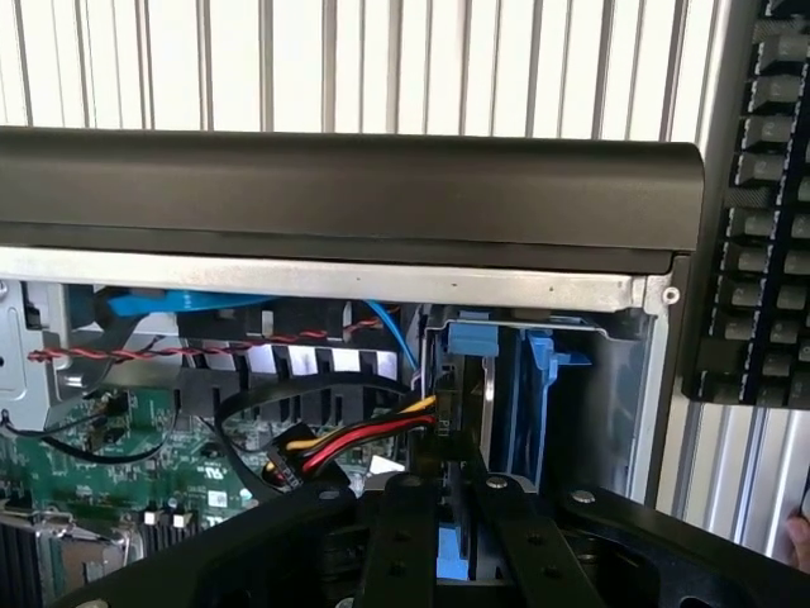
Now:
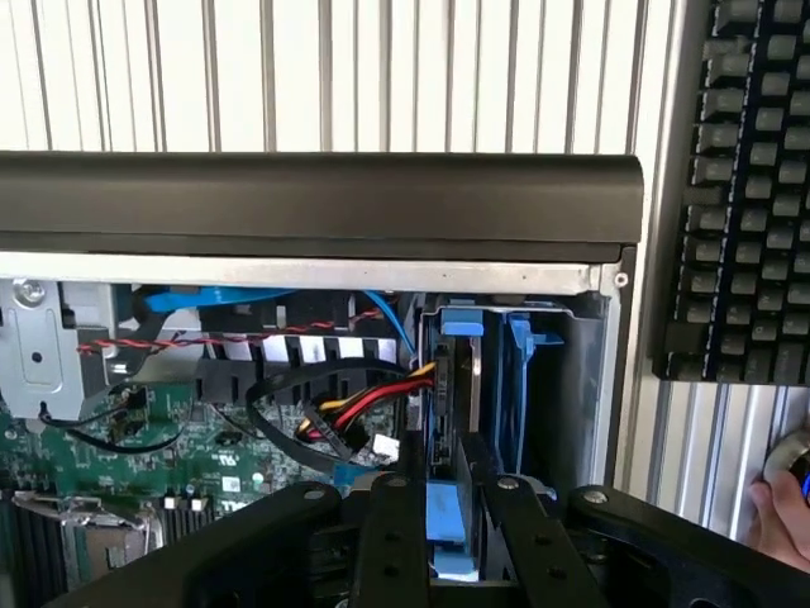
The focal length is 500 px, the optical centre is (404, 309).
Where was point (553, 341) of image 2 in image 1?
[579, 362]
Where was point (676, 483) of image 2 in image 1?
[703, 512]
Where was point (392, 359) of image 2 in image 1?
[393, 374]
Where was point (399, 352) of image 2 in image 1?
[400, 367]
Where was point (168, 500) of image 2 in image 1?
[149, 516]
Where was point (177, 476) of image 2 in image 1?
[160, 489]
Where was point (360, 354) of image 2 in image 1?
[356, 367]
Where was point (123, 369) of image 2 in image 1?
[78, 382]
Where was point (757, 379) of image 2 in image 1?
[801, 404]
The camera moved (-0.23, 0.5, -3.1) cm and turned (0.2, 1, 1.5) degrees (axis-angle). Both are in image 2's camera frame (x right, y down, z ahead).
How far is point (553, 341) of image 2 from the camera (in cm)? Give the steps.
Same point in image 1: (579, 362)
Lens distortion: small
With the camera's turn undone = (579, 362) rotated by (-0.2, -1, -1.5) degrees = (571, 359)
Shift in x = 571 − 553 = 18 px
Pixels from centre = 571 − 404 = 167 px
Depth = (focal length × move right − pixels from centre × move ahead) / shift = (500 × (-0.23) − 167 × (-3.1)) / 18 = (-115 − (-517.7)) / 18 = 402.7 / 18 = 22.4 cm
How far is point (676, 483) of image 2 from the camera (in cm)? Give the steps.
Same point in image 1: (703, 512)
Lens distortion: small
With the camera's turn undone = (703, 512) rotated by (-0.2, -1, -1.5) degrees = (697, 504)
Shift in x = 697 − 676 = 21 px
Pixels from centre = 697 − 404 = 293 px
Depth = (focal length × move right − pixels from centre × move ahead) / shift = (500 × (-0.23) − 293 × (-3.1)) / 21 = (-115 − (-908.3)) / 21 = 793.3 / 21 = 37.8 cm
